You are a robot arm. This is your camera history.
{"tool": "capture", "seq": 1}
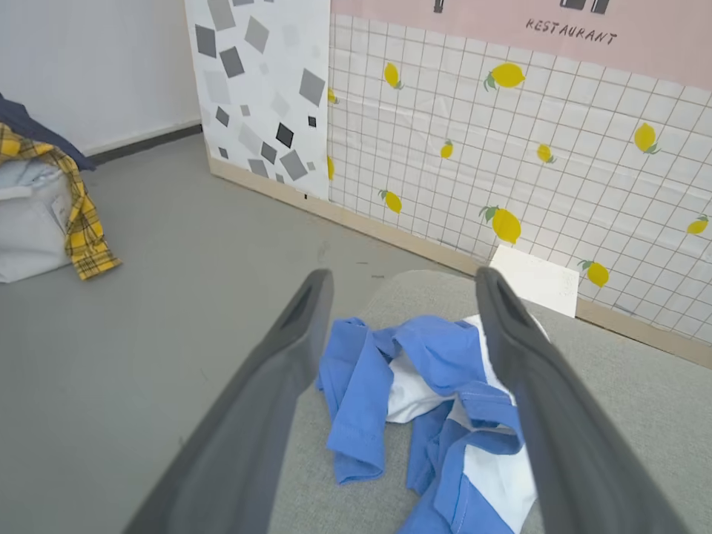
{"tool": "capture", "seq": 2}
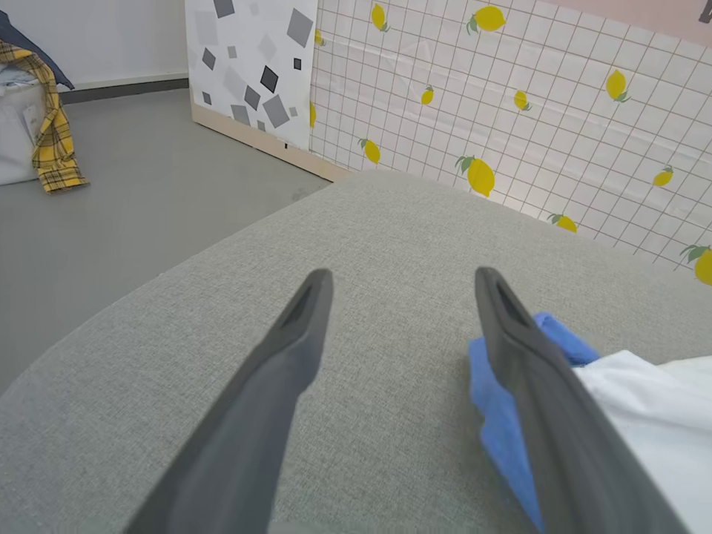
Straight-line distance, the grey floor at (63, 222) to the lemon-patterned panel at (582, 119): 48.0 inches.
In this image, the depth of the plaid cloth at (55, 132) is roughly 36.9 inches.
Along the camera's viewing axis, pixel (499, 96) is 32.3 inches out.
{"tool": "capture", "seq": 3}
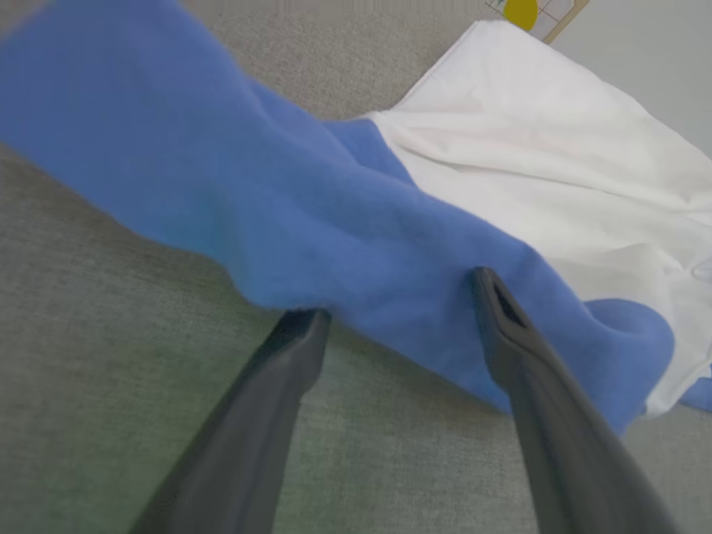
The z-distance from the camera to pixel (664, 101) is 36.3 inches.
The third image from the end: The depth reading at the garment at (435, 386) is 11.9 inches.
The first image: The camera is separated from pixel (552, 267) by 35.4 inches.
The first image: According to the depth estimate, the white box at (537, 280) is 33.6 inches from the camera.
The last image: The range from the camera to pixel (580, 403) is 2.4 inches.
